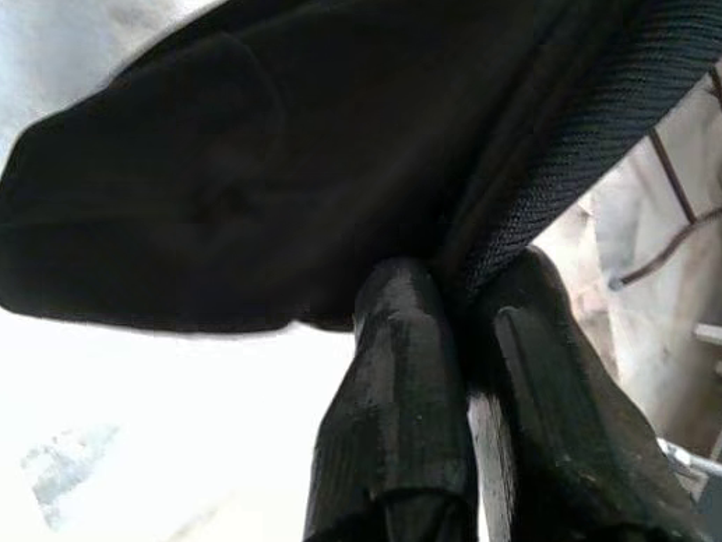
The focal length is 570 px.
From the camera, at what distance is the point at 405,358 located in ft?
0.212

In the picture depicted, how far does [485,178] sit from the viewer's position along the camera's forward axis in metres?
0.079

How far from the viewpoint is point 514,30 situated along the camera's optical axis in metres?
0.088

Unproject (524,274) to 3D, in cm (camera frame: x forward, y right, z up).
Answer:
(7.3, 2.1, 0.0)

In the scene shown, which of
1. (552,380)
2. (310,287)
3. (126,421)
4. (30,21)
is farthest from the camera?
(126,421)

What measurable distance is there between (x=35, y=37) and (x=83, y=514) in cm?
59.8

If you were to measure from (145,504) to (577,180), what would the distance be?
855 millimetres

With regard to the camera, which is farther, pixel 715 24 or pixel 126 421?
pixel 126 421

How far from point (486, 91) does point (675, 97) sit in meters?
0.028

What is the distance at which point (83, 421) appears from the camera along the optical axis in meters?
0.712

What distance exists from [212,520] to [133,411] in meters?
0.239

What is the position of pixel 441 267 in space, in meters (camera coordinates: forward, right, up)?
(0.082, 0.012, 0.001)

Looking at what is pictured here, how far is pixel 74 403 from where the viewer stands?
2.306 ft

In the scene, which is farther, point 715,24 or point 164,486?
point 164,486

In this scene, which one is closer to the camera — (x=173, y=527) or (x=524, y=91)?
(x=524, y=91)

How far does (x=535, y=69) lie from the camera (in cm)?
7.7

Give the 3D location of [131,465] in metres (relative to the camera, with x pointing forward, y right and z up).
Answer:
(0.760, -0.314, -0.267)

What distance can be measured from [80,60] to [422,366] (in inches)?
29.50

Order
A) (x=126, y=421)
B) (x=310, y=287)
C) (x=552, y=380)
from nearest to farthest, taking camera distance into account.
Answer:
(x=552, y=380), (x=310, y=287), (x=126, y=421)

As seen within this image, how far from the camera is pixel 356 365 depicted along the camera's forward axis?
0.221ft

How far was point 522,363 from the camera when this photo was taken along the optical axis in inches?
2.48

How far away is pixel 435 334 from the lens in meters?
0.068

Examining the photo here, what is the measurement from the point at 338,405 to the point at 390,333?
0.011m
